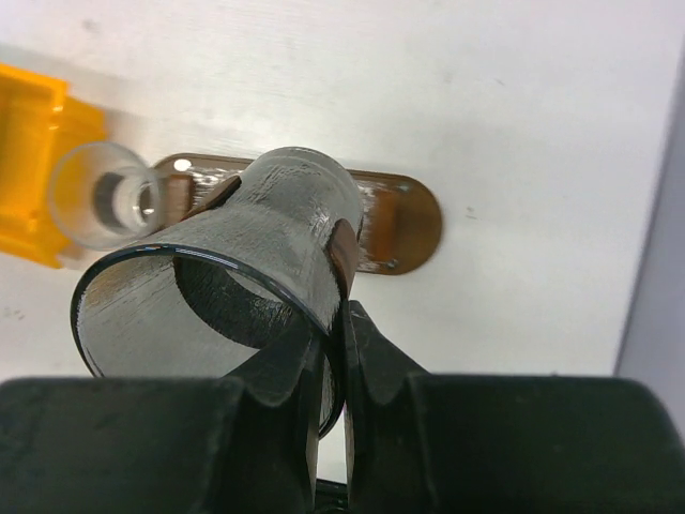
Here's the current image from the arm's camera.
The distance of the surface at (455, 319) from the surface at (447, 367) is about 5.3 centimeters.
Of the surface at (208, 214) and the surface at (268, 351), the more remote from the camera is the surface at (208, 214).
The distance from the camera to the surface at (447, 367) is 45.2 centimeters.
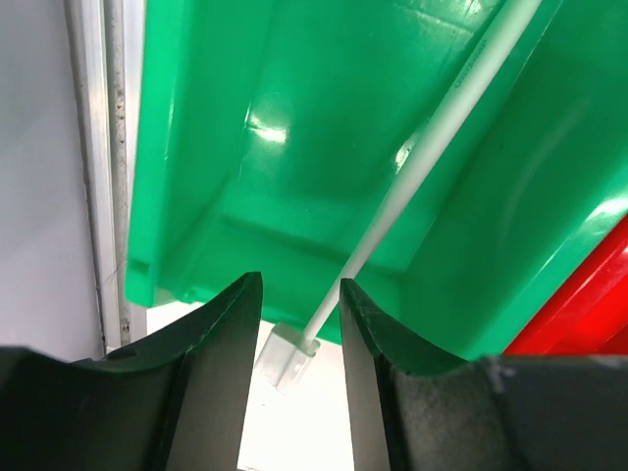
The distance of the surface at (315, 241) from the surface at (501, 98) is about 10.4 centimeters.
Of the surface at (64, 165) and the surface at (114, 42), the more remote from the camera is the surface at (64, 165).
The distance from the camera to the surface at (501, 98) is 15.0 centimeters.
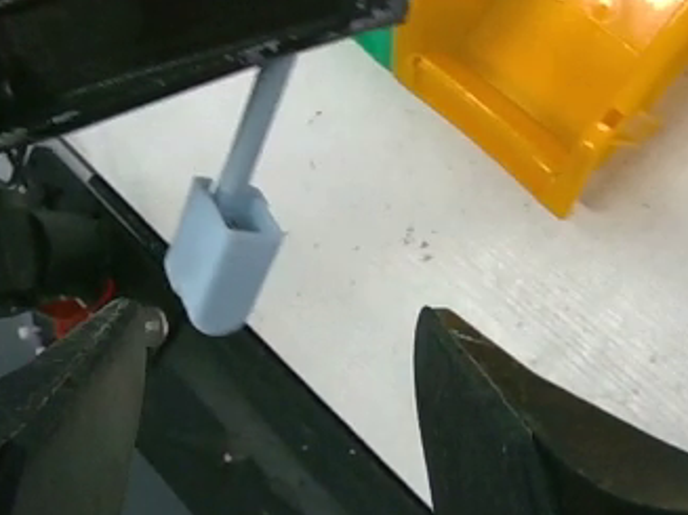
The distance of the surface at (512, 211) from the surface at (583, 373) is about 9.1 centimeters.
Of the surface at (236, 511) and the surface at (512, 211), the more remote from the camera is the surface at (236, 511).
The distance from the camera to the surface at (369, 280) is 49.8 centimeters.
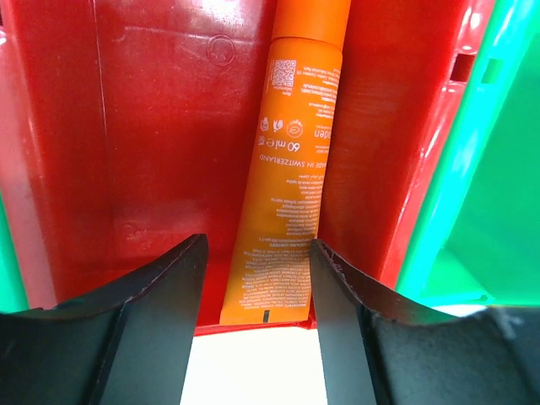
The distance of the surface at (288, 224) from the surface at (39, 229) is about 9.0 centimeters.
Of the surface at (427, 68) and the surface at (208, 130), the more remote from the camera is the surface at (208, 130).
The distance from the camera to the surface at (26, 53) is 6.6 centimeters.
